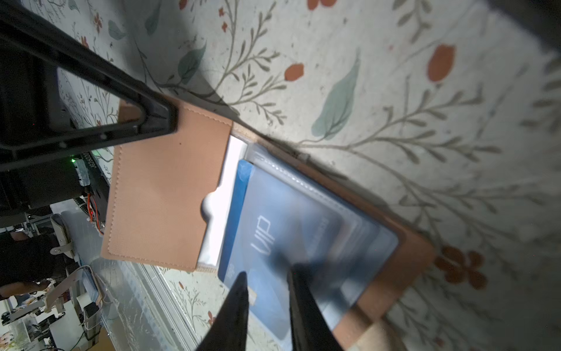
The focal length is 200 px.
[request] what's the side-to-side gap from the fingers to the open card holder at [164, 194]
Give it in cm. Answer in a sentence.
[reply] The side offset from the fingertips to the open card holder at [164, 194] works out to 6.3 cm to the left.
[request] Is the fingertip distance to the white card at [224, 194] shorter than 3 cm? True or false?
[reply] False
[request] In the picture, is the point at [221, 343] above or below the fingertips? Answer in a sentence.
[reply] In the picture, the point at [221, 343] is below the fingertips.
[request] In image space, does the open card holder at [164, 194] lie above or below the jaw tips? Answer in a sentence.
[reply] The open card holder at [164, 194] appears above the jaw tips in the 2D image.
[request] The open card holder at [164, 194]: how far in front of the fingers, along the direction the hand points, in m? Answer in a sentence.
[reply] Looking down the gripper's axis, the fingertips are behind the open card holder at [164, 194] by 0.040 m.
